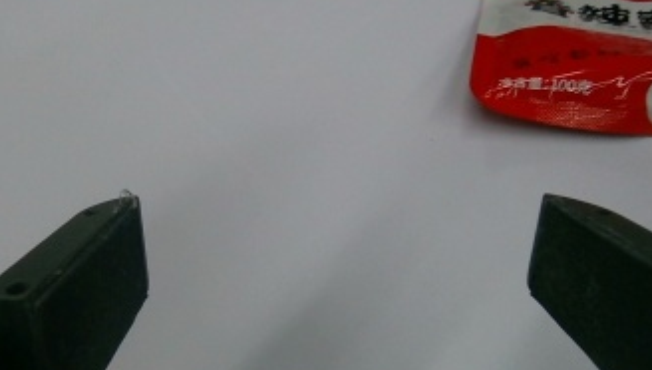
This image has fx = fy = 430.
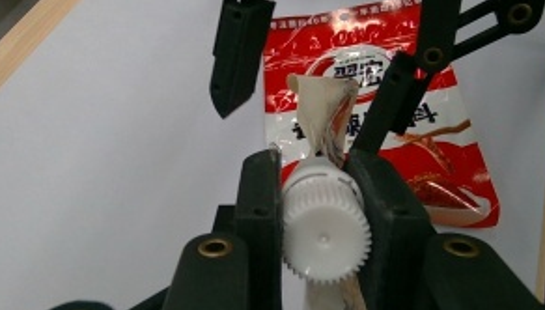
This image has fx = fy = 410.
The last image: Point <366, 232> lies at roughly 80 mm from the camera.
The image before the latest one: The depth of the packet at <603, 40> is 213 mm.
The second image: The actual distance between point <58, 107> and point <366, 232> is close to 383 mm.
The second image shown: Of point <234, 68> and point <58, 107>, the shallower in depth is point <234, 68>.
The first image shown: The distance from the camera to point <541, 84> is 201 mm.
